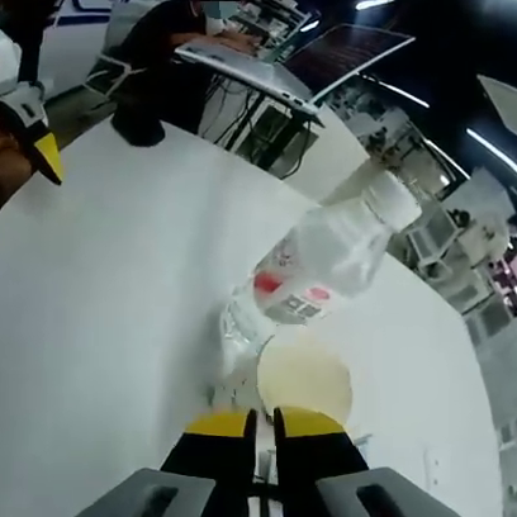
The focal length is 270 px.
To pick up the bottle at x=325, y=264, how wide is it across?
5.7 cm
